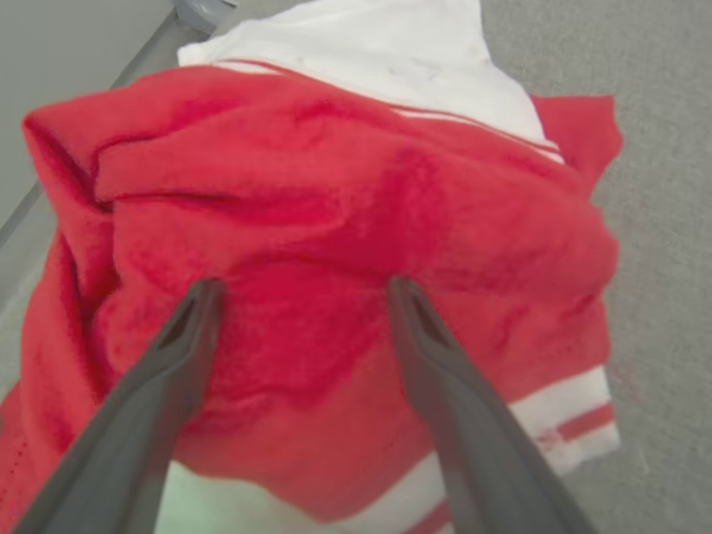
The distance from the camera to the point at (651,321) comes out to 15 centimeters.
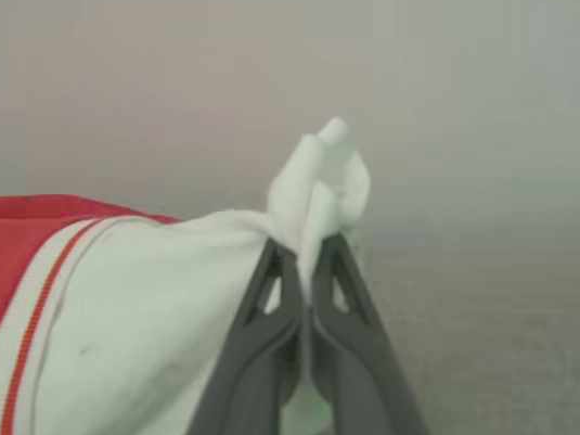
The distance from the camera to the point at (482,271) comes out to 26 centimeters.
